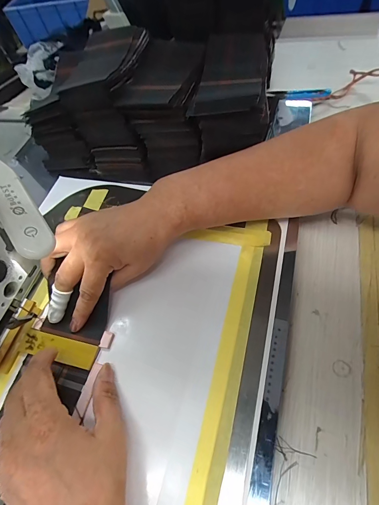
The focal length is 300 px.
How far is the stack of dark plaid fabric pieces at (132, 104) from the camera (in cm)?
42.2
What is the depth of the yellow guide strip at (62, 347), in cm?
29.4
